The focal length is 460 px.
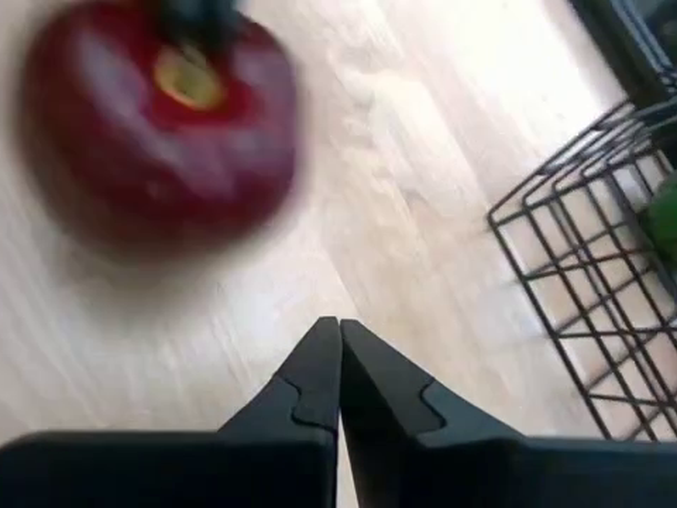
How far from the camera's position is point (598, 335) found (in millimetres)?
222

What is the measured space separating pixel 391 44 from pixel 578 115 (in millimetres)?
128

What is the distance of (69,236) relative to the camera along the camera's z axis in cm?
14.3

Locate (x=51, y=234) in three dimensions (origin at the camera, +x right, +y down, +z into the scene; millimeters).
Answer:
(-94, -6, 141)

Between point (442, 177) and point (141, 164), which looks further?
point (442, 177)

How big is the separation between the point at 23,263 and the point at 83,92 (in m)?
0.071

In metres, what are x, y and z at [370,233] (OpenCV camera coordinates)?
(0.013, -0.009, 0.195)

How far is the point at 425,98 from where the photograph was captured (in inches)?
9.25

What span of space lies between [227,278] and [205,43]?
3.42 inches

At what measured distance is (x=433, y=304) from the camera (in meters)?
0.197

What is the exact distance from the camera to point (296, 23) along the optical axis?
0.703 feet

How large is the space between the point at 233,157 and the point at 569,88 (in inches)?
10.19

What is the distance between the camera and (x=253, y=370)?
156mm

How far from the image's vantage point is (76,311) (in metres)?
0.137

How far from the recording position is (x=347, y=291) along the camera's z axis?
18.2cm

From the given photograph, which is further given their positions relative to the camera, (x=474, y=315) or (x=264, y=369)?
(x=474, y=315)

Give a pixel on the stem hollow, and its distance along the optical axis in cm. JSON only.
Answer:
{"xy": [188, 78], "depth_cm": 10.2}

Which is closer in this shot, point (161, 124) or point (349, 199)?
point (161, 124)
